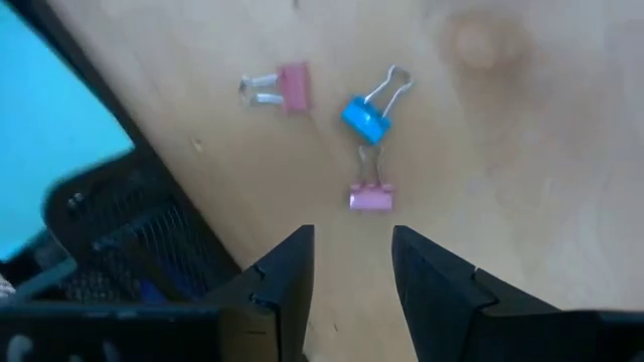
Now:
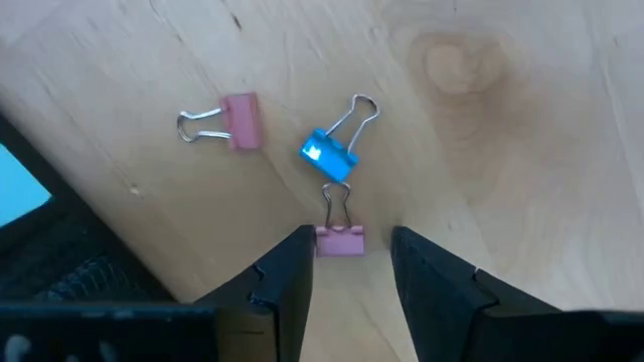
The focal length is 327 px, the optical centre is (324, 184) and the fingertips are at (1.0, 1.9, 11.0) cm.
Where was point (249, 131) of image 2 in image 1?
[299, 96]
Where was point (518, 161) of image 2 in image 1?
[534, 132]
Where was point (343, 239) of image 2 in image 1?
[373, 195]
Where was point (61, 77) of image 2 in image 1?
[150, 48]
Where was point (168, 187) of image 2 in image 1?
[226, 143]
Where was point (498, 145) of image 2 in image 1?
[517, 116]
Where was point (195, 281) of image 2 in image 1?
[244, 235]
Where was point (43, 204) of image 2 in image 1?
[124, 151]
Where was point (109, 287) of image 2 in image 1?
[171, 229]
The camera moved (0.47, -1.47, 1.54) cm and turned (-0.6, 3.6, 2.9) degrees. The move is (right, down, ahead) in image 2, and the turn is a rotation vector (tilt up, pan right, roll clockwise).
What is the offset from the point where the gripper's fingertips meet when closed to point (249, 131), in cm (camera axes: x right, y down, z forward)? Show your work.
Match in image 1: (299, 96)
Lens distortion: small
Without the rotation = (299, 96) rotated by (0.6, -3.6, -2.9) degrees = (274, 94)
Disparity in y = 94 - 131 = -37 px
Pixels from centre = 94 - 184 = -90 px
Depth = (focal length · move down - pixels from centre · move ahead) / disparity = (327 · (-1.47) - (-90) · 1.54) / (-37) = (-480.69 - (-138.6)) / (-37) = -342.09 / (-37) = 9.2 cm
Right of the camera = (x - centre x) · depth / focal length = (249 - 324) · 9.2 / 327 = -2.1 cm
Down from the camera = (y - centre y) · depth / focal length = (131 - 184) · 9.2 / 327 = -1.5 cm
From the fingertips = (right, down, depth) - fingertips = (-2.1, -1.5, 9.2) - (1.0, 1.9, 11.0) = (-3.1, -3.4, -1.8) cm
Between the fingers? no
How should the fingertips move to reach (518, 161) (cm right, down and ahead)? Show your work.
Match in image 1: (534, 132)
Lens distortion: small
Without the rotation = (534, 132) rotated by (0.6, -3.6, -2.9) degrees = (504, 121)
Disparity in y = 121 - 161 = -40 px
Pixels from centre = 121 - 184 = -63 px
Depth = (focal length · move down - pixels from centre · move ahead) / disparity = (327 · (-1.47) - (-63) · 1.54) / (-40) = (-480.69 - (-97.02)) / (-40) = -383.67 / (-40) = 9.6 cm
Right of the camera = (x - centre x) · depth / focal length = (518 - 324) · 9.6 / 327 = 5.7 cm
Down from the camera = (y - centre y) · depth / focal length = (161 - 184) · 9.6 / 327 = -0.7 cm
From the fingertips = (right, down, depth) - fingertips = (5.7, -0.7, 9.6) - (1.0, 1.9, 11.0) = (4.7, -2.6, -1.4) cm
Between the fingers? no
